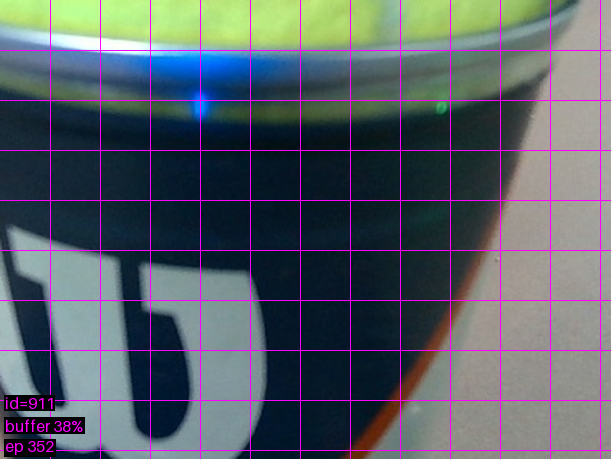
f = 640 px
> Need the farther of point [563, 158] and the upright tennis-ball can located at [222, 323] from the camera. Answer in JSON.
{"value": "point [563, 158]"}
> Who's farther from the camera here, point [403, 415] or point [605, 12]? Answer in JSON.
{"value": "point [605, 12]"}
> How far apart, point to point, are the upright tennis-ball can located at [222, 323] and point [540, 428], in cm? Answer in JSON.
{"value_cm": 25.5}
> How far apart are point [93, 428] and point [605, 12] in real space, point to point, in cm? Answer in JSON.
{"value_cm": 80.8}
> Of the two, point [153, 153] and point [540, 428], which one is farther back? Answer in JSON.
{"value": "point [540, 428]"}
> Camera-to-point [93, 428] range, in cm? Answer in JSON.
{"value_cm": 7.5}
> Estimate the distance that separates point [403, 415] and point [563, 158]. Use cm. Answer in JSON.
{"value_cm": 43.1}
